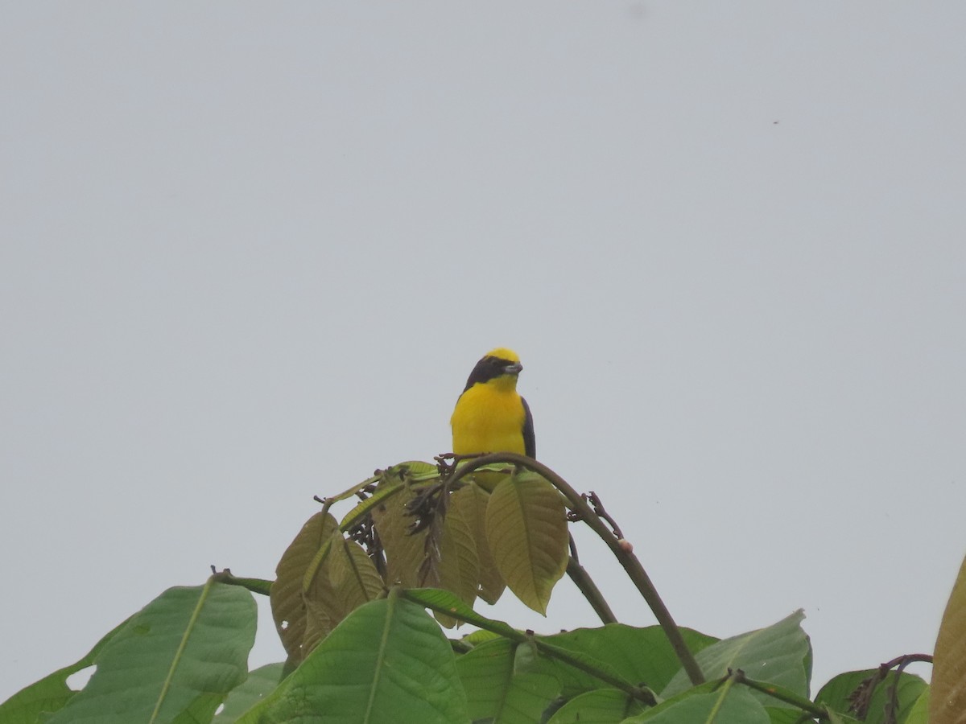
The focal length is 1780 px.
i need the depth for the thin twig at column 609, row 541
It's about 106.1 cm away.

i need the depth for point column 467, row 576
It's about 117.2 cm away.

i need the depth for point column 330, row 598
It's about 108.0 cm away.

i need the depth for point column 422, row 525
It's about 106.2 cm away.

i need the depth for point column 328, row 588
It's about 108.0 cm away.

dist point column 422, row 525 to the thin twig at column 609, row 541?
I'd say 11.2 cm.

